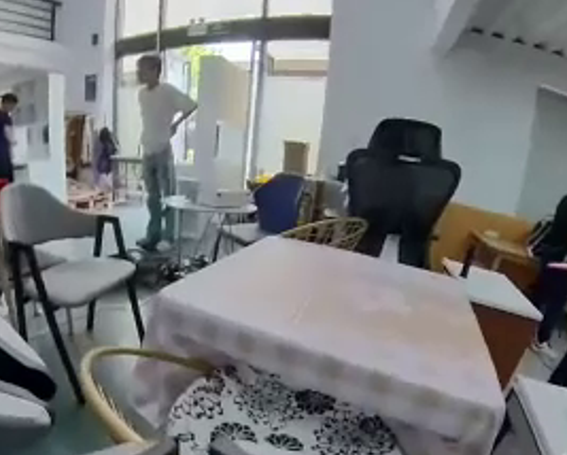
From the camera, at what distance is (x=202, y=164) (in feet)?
11.790

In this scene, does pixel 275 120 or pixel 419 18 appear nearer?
pixel 419 18

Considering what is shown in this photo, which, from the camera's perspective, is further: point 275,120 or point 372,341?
point 275,120

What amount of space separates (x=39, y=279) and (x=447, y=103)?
419.0 centimetres

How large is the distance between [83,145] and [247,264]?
5.122 m

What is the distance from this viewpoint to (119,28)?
4667mm

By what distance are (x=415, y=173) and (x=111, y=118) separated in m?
5.061

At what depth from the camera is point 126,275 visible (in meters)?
1.153

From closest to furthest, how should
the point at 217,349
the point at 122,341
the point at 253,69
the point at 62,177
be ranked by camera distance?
the point at 217,349 < the point at 122,341 < the point at 62,177 < the point at 253,69

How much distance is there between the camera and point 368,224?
1.587 meters

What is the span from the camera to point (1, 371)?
98mm

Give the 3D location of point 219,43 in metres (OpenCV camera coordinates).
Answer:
(-0.795, -2.686, 4.395)

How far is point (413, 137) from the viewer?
1461 millimetres

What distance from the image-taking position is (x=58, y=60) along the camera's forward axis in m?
4.091

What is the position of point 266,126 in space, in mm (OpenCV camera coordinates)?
(-207, -1432, 4587)

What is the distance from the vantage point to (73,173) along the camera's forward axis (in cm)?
448.4

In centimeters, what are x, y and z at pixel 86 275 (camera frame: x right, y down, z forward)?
(-76.5, 17.2, 108.0)

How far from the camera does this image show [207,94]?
3469 millimetres

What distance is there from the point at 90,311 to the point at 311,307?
1.320 metres

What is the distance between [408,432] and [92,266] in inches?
48.82

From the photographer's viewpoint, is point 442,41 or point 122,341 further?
point 442,41

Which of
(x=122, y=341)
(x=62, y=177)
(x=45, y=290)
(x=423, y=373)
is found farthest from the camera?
(x=62, y=177)

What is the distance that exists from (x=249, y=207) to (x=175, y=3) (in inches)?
179.16
